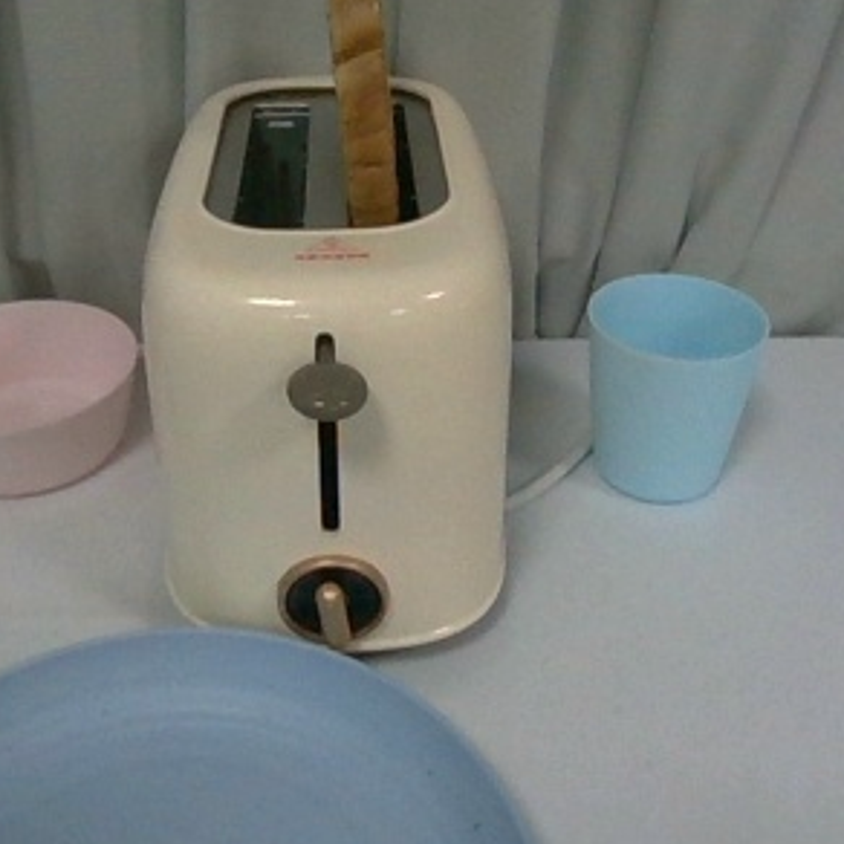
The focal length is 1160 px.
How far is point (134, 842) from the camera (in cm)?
36.3
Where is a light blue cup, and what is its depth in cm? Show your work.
Position in the image: (654, 403)
Endpoints: (679, 276), (679, 501)
Span in the image = 501 - 276 = 225 px
True span ~ 10.1 cm
Distance from the camera = focal length * true span / span in the image = 1160 * 10.1 / 225 = 52.1 cm
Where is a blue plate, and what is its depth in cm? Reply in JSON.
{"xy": [226, 819], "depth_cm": 36.9}
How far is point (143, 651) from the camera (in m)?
0.409
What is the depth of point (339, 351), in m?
0.361
